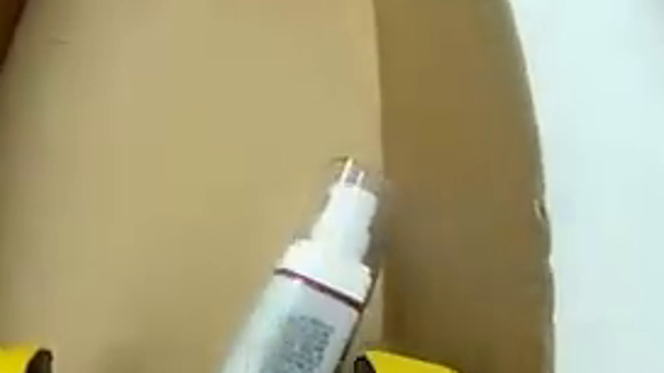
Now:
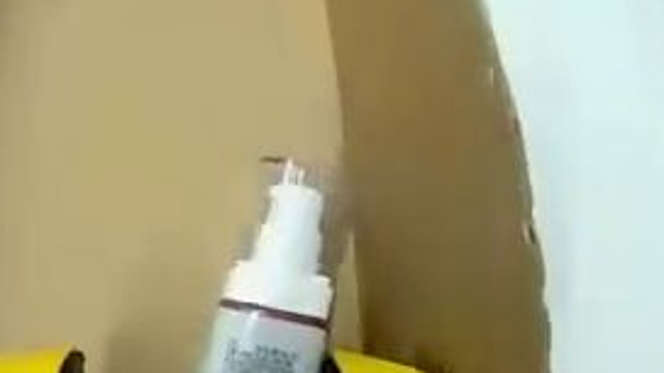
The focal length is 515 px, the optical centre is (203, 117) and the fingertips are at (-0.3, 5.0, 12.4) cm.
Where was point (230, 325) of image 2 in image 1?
[280, 291]
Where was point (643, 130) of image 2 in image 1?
[649, 177]
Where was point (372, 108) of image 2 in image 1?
[411, 136]
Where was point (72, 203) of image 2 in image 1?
[133, 186]
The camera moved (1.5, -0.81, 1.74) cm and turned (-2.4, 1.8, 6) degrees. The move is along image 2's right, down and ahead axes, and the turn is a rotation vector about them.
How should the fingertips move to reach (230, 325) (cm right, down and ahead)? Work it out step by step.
Match in image 1: (280, 291)
Lens distortion: small
With the camera's turn undone = (280, 291) rotated by (2.4, -1.8, -6) degrees = (279, 259)
Disparity in y = 259 − 325 = -66 px
Pixels from centre = 259 − 117 = 142 px
Depth = (focal length × move down − pixels from centre × move ahead) / disparity = (515 × (-0.81) − 142 × 1.74) / (-66) = (-417.15 − 247.08) / (-66) = -664.23 / (-66) = 10.1 cm
Right of the camera ≈ 0.6 cm
Down from the camera ≈ 4.3 cm
Offset = (right, down, depth) − fingertips = (0.6, 4.3, 10.1) − (-0.3, 5.0, 12.4) = (0.9, -0.7, -2.3) cm
Would the fingertips close on that exact spot? yes
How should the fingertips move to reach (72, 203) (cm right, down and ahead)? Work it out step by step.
Match in image 1: (133, 186)
Lens distortion: too large to triangulate
Estimated depth ≈ 15.5 cm
Right of the camera ≈ -4.1 cm
Down from the camera ≈ 2.7 cm
Offset = (right, down, depth) − fingertips = (-4.1, 2.7, 15.5) − (-0.3, 5.0, 12.4) = (-3.8, -2.3, 3.1) cm
Would the fingertips close on that exact spot? no
